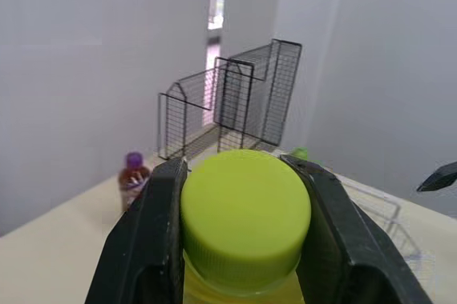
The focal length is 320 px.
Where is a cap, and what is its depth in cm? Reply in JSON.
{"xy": [246, 206], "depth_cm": 7.3}
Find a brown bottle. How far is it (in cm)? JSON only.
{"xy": [134, 176], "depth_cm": 55.4}
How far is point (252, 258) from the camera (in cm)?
6.5
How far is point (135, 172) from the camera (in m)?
0.554
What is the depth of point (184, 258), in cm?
7.5
